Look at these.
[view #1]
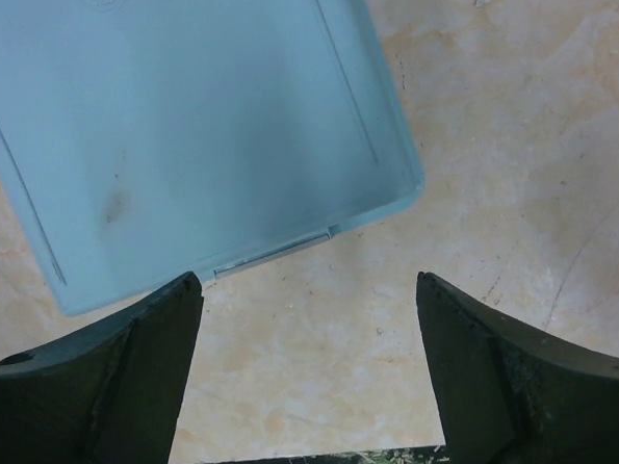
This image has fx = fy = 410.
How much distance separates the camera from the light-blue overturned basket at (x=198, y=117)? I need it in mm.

175 millimeters

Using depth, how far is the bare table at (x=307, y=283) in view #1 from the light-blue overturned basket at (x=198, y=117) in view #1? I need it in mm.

133 millimeters

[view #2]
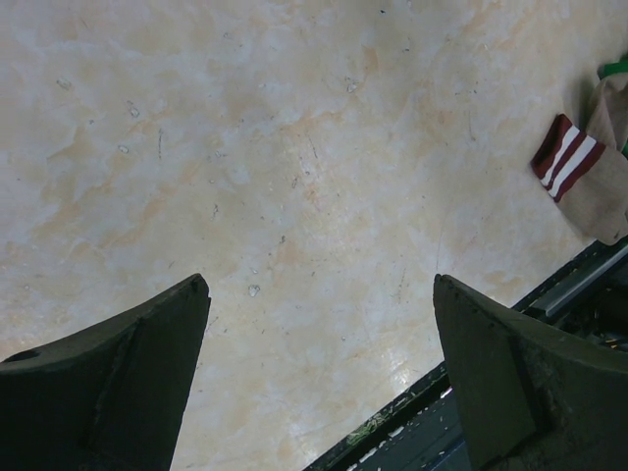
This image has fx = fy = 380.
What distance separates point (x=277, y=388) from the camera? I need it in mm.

306 millimeters

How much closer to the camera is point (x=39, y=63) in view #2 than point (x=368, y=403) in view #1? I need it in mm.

57 millimeters

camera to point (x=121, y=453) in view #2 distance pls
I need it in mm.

87 millimeters

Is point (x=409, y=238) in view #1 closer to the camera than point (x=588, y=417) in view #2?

nope

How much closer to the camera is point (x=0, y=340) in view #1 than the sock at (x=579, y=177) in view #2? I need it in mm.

61 millimeters

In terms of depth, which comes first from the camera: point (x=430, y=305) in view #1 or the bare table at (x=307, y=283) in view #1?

point (x=430, y=305) in view #1

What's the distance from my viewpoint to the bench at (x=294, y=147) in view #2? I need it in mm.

282 millimeters

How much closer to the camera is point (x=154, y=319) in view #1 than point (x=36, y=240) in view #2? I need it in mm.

124 millimeters

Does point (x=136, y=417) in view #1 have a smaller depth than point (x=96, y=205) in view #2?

yep

